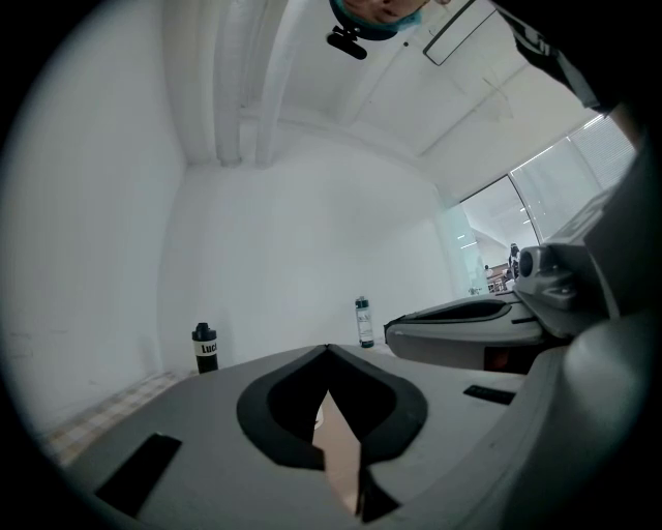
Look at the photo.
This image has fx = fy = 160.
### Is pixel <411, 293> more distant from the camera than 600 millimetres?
yes

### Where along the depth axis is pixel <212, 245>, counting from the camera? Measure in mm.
659

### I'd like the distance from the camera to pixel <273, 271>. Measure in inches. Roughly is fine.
29

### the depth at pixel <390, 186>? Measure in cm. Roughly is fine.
135

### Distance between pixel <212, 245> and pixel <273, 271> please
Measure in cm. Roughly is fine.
34

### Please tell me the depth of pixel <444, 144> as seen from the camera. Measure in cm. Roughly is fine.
175

